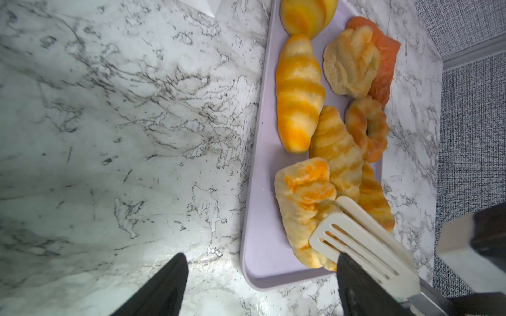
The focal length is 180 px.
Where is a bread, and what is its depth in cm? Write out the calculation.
Position in the image: (299, 88)
Endpoints: (276, 94), (325, 92)
Apparent size = sqrt((325 - 276)**2 + (94 - 92)**2) = 49 px
Real size ~ 5.5 cm
Distance = focal length * real size / apparent size = 180 * 5.5 / 49 = 20.2 cm
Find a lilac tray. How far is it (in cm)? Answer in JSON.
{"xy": [271, 267], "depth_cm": 20.1}
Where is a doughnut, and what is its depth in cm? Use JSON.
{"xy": [369, 141], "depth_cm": 27.8}
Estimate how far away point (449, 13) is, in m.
0.514
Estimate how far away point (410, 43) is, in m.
0.455
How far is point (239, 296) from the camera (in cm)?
18.3
